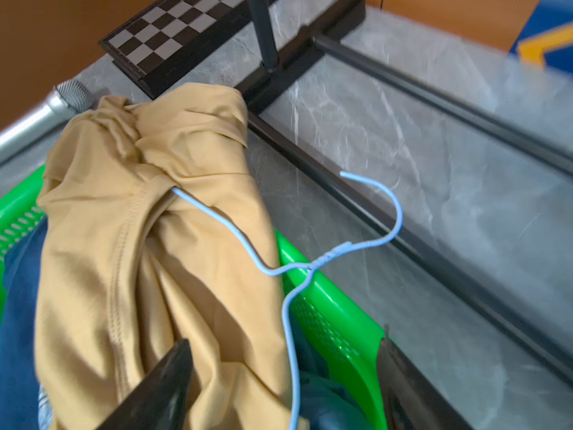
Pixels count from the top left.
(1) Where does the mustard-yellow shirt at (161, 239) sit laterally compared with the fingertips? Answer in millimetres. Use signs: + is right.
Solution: -95
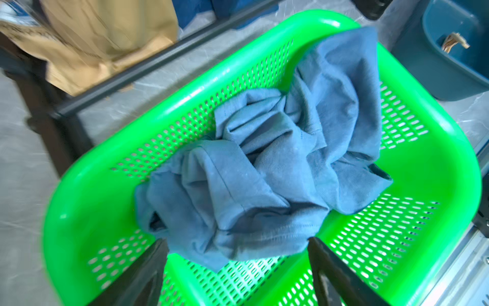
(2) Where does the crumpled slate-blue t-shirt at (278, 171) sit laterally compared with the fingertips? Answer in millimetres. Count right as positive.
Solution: 35
